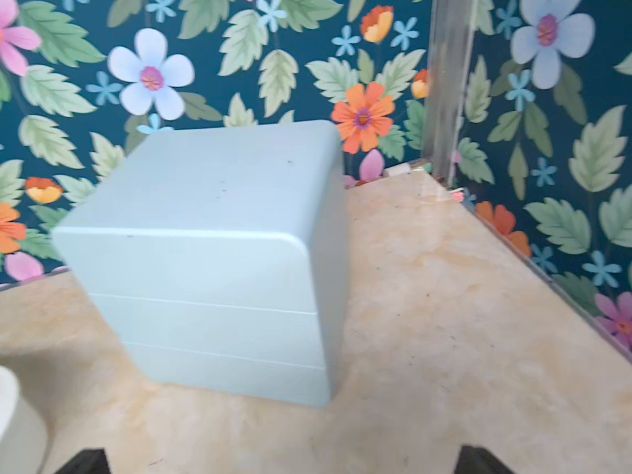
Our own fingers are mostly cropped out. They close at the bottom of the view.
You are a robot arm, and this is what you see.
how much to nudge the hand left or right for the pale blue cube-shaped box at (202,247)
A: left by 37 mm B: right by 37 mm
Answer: A
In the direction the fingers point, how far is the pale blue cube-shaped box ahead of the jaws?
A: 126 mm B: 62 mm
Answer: A
